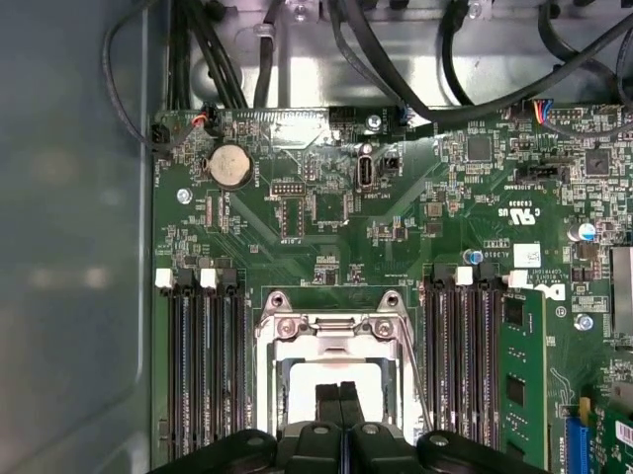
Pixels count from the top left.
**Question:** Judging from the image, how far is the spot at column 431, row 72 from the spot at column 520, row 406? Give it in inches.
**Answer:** roughly 6.6 inches

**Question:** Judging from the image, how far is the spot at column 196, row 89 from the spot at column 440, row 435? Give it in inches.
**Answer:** roughly 7.9 inches

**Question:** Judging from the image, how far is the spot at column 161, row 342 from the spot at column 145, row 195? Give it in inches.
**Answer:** roughly 2.9 inches

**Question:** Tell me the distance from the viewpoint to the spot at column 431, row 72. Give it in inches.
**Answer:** About 8.2 inches from the camera.

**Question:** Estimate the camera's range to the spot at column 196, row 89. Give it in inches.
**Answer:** The camera is 8.4 inches from the spot at column 196, row 89.

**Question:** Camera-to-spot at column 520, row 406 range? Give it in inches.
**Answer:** About 6.6 inches.

